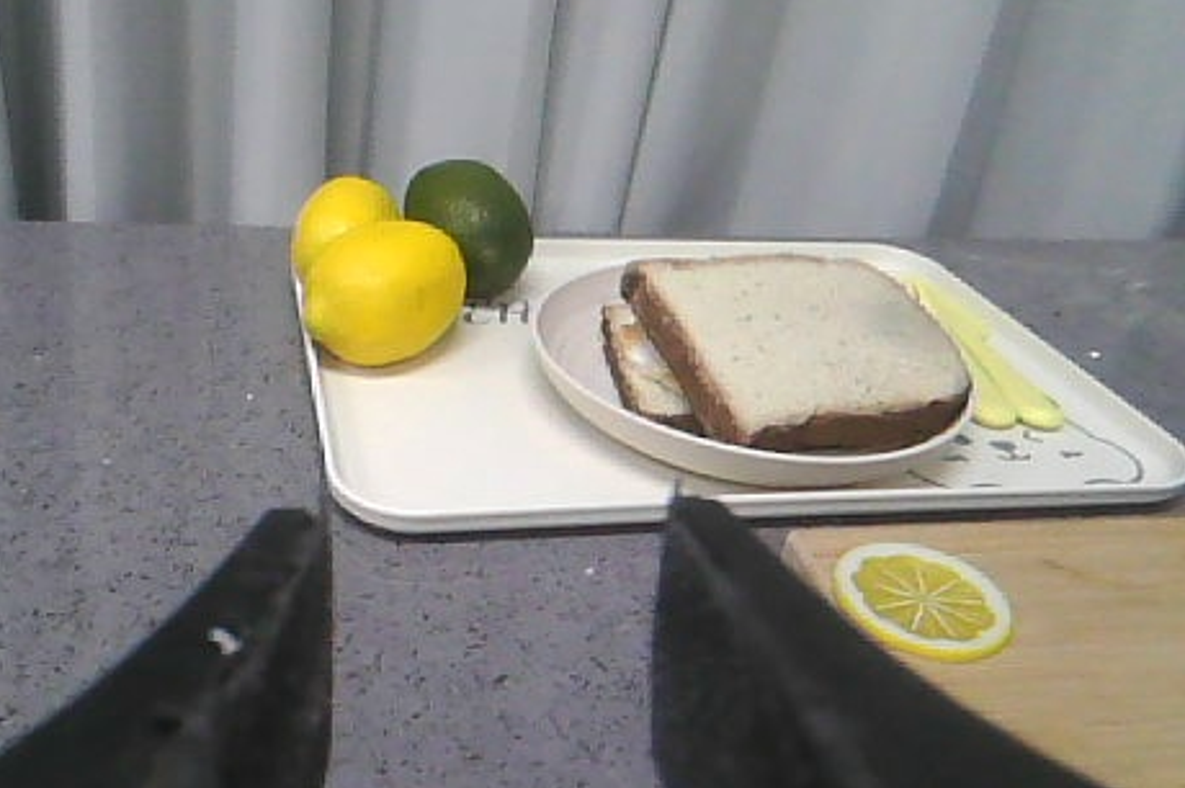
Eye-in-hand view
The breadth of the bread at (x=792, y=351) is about 0.136 m.
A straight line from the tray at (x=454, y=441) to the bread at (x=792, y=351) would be 0.146 m long.
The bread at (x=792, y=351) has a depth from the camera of 0.531 m.
